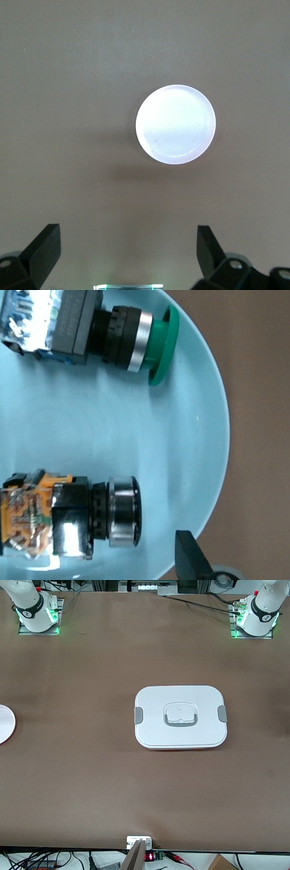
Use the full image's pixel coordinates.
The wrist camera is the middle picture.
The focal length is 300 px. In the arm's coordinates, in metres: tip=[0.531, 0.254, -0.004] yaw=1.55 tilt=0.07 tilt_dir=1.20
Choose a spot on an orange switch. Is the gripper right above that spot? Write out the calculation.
Orange switch: pixel (66, 521)
Spot straight below the gripper: (88, 538)
Error right in the picture ~ -0.009 m
Error up in the picture ~ 0.020 m
Picture right, in the arm's axes = (cos(yaw), sin(yaw)) = (cos(1.55), sin(1.55)) = (0.021, 1.000)
Picture up, in the arm's axes = (-sin(yaw), cos(yaw)) = (-1.000, 0.021)
Move = error right * picture right + error up * picture up = -0.009 * (0.021, 1.000) + 0.020 * (-1.000, 0.021) = (-0.020, -0.009) m
Goal = tip + move = (0.531, 0.254) + (-0.020, -0.009) = (0.511, 0.245) m
Length of the move = sqrt((-0.020)**2 + (-0.009)**2) = 0.022 m
Lined up (within 0.02 m)? 0.022 >= 0.02, so no
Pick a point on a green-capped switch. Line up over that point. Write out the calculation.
Green-capped switch: pixel (82, 319)
Spot straight below the gripper: (88, 538)
Error right in the picture ~ 0.001 m
Error up in the picture ~ 0.111 m
Picture right, in the arm's axes = (cos(yaw), sin(yaw)) = (cos(1.55), sin(1.55)) = (0.021, 1.000)
Picture up, in the arm's axes = (-sin(yaw), cos(yaw)) = (-1.000, 0.021)
Move = error right * picture right + error up * picture up = 0.001 * (0.021, 1.000) + 0.111 * (-1.000, 0.021) = (-0.111, 0.003) m
Goal = tip + move = (0.531, 0.254) + (-0.111, 0.003) = (0.420, 0.257) m
Length of the move = sqrt((-0.111)**2 + 0.003**2) = 0.111 m
Lined up before the move (within 0.02 m)? 0.111 >= 0.02, so no
